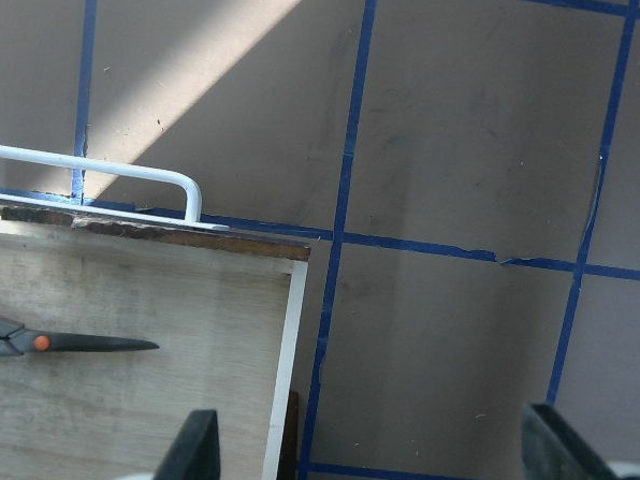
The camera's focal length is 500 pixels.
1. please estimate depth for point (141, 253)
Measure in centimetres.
Around 36 centimetres.
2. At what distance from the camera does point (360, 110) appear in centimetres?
Around 45 centimetres.
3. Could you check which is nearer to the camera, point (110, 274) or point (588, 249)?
Point (110, 274).
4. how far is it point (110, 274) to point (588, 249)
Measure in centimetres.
Around 42 centimetres.
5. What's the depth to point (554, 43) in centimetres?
Around 44 centimetres.
